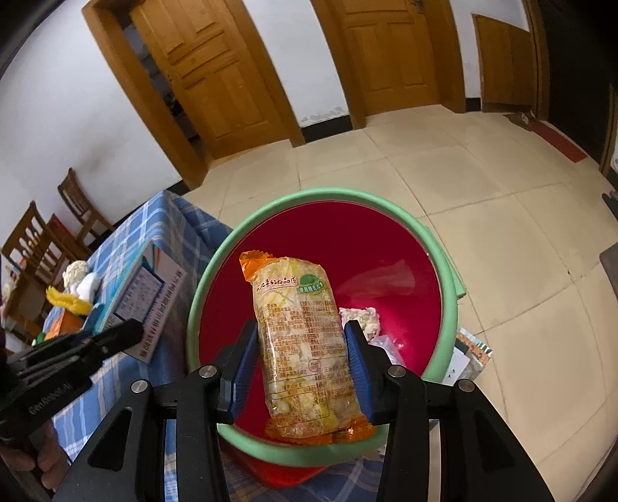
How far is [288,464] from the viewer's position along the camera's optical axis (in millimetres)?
103

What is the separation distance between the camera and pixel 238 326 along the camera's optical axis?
277 mm

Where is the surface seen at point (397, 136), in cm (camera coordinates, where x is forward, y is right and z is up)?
(126.0, 59.0, 80.3)

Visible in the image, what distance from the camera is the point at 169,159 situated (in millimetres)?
1478

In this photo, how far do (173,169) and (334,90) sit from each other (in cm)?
131.5

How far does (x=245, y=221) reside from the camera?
0.834 feet

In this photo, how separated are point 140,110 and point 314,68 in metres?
1.21

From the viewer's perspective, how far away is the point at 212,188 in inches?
62.94

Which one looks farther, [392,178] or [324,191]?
[392,178]

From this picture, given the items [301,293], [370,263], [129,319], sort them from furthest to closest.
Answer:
[370,263] > [129,319] > [301,293]

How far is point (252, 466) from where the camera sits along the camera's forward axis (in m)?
0.15

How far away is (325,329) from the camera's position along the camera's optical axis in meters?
0.10

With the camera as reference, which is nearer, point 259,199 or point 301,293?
point 301,293

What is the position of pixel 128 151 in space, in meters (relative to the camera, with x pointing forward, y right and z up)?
(1.336, -1.369, 0.876)

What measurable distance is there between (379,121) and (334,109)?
354mm

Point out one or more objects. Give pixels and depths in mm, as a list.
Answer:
- yellow snack packet (305, 344): 99 mm

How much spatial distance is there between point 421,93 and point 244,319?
209.3 centimetres

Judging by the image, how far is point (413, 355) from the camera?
0.31 m
